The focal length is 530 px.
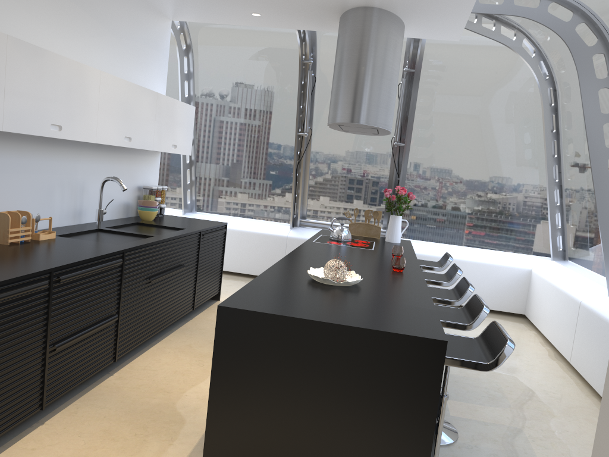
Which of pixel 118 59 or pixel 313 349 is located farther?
pixel 118 59

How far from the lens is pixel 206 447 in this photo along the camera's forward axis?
7.94ft

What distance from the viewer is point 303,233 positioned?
6.98m

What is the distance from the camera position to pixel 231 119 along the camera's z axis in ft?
23.0

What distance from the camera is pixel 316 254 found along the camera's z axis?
163 inches

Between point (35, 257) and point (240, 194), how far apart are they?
4.57 metres

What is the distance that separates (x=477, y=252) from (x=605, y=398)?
17.3 ft

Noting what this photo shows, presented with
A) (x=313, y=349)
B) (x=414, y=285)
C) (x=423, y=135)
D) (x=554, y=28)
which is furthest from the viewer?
(x=423, y=135)

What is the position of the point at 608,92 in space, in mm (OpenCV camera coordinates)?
(2720, -1215, 4716)

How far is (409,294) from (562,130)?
13.8ft

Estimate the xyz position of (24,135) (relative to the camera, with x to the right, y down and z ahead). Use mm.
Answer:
(-1887, -624, 3556)

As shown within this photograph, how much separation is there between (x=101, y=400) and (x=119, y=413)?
0.20 metres

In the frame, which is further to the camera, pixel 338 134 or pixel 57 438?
pixel 338 134

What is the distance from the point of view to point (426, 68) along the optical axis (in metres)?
6.29

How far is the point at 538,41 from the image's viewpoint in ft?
18.6

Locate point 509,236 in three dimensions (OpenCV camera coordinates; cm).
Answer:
(268, 10, 688)

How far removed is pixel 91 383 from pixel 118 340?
30 cm

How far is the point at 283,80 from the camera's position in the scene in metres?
6.69

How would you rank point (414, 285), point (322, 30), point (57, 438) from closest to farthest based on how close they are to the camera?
point (57, 438) → point (414, 285) → point (322, 30)

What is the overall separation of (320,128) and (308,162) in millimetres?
480

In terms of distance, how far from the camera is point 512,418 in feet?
11.7

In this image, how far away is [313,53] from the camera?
641 cm

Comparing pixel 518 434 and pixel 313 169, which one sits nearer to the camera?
pixel 518 434
